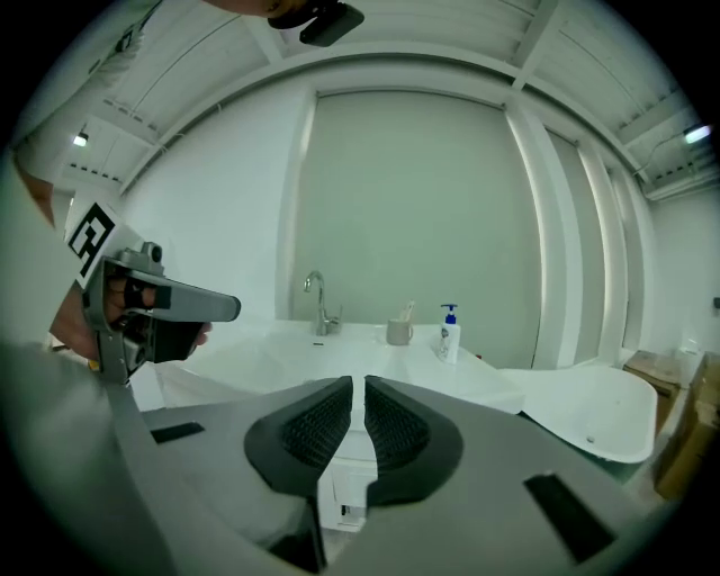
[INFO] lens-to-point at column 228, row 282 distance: 79.0 centimeters
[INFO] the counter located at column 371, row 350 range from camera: 60.2 centimeters
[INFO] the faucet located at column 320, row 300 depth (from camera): 69.8 centimeters
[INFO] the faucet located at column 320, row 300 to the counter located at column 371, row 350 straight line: 29.3 centimeters
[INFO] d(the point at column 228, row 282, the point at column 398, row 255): 94.7 centimeters
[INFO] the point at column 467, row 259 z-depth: 85.2 centimeters
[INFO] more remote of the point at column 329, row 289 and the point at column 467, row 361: the point at column 329, row 289
